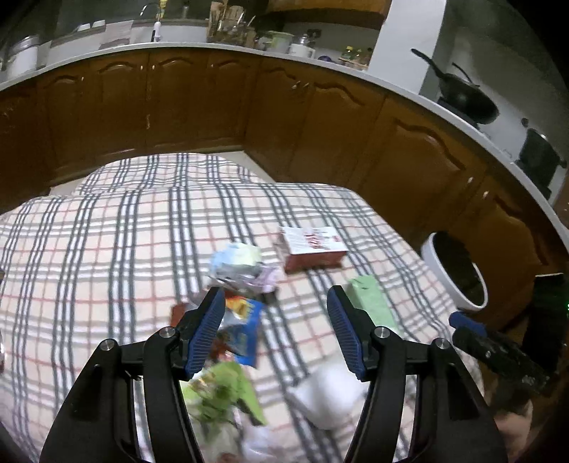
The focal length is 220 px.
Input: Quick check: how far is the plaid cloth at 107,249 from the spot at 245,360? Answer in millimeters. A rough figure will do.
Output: Roughly 209 mm.
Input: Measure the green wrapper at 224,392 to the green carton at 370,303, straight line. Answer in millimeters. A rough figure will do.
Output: Roughly 161 mm.
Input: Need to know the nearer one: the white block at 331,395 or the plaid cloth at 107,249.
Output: The white block.
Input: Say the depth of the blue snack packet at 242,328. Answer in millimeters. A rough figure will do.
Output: Roughly 172 mm.
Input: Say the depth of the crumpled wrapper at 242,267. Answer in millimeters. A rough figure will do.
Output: Roughly 190 mm.
